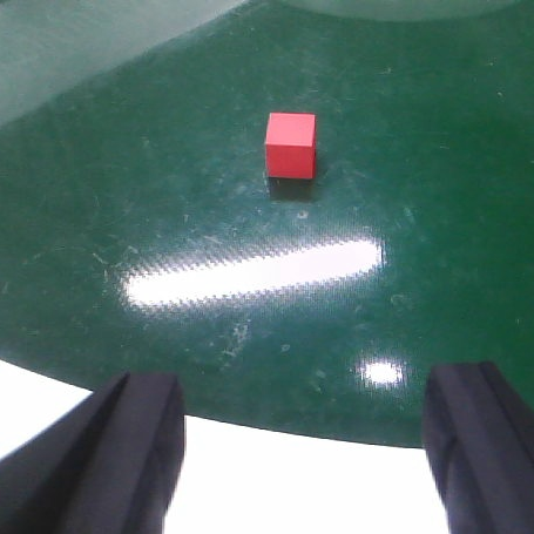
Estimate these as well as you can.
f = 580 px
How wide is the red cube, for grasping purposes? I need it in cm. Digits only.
3.7

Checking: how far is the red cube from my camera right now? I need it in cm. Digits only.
41.8

